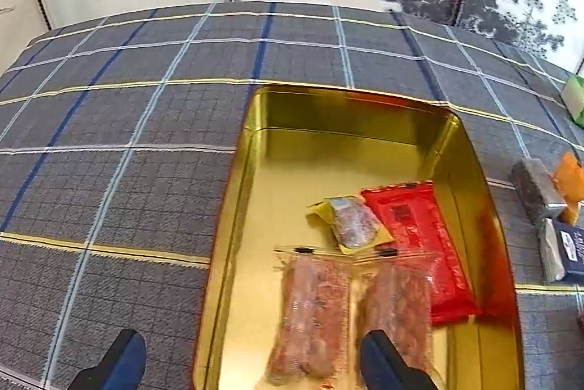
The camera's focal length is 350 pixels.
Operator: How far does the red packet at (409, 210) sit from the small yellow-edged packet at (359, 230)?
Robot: In the real scene, the small yellow-edged packet at (359, 230) and the red packet at (409, 210) are separated by 51 millimeters, point to point.
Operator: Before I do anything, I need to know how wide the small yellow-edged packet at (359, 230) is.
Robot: To grasp the small yellow-edged packet at (359, 230), the gripper must open about 42 millimeters.
